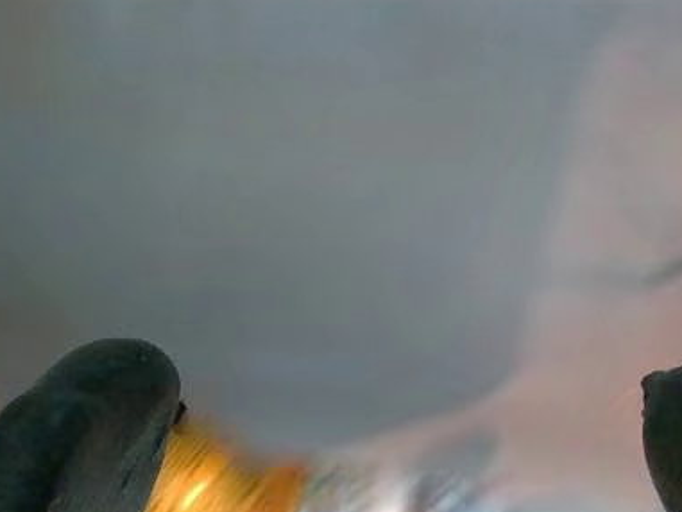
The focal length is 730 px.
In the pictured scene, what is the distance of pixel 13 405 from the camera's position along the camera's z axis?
0.07m

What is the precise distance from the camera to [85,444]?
6.9 centimetres

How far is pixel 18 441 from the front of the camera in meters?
0.07

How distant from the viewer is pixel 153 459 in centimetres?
9.5

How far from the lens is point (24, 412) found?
72 millimetres

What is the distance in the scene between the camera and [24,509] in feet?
0.20
